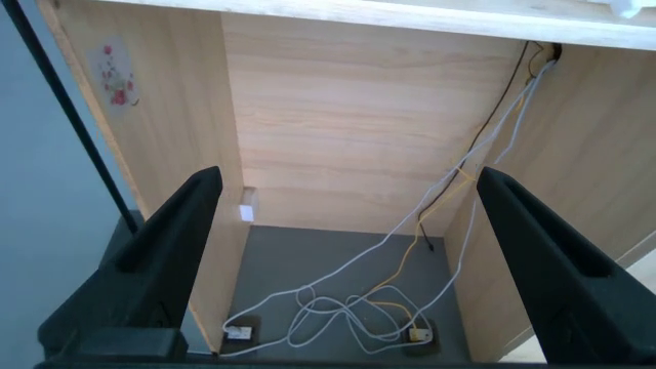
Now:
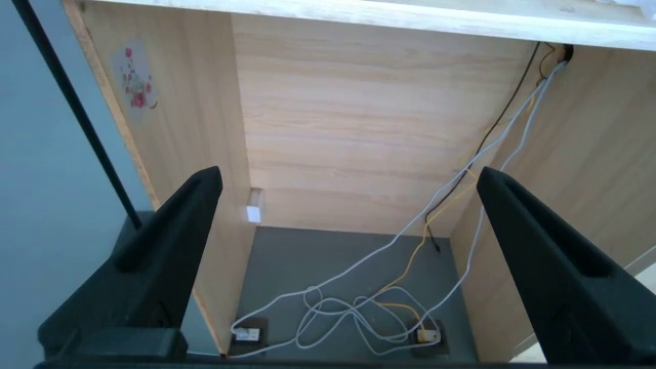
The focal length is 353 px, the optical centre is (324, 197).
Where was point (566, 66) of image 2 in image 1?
[555, 64]
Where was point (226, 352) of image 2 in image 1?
[217, 350]
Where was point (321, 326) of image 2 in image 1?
[313, 325]
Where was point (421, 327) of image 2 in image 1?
[413, 326]
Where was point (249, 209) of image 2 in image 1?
[242, 208]
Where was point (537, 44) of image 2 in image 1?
[526, 43]
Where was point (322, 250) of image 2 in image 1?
[315, 249]
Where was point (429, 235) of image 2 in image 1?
[423, 234]
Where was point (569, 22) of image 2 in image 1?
[536, 19]
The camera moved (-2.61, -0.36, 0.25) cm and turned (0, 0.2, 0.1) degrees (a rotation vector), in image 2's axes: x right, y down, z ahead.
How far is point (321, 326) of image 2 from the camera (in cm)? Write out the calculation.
Match in image 1: (313, 325)
Lens distortion: small
Corrected for the turn = (313, 325) rotated by (0, -0.2, -0.1) degrees = (312, 325)
Disparity in x = 312 - 321 = -9 px, too small to triangulate
Depth by eye: about 108.5 cm
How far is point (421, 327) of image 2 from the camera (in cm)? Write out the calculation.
Match in image 1: (413, 326)
Lens distortion: small
Corrected for the turn = (413, 326) rotated by (0, -0.2, -0.1) degrees = (412, 326)
Disparity in x = 412 - 421 = -9 px, too small to triangulate
Depth by eye: about 109.9 cm
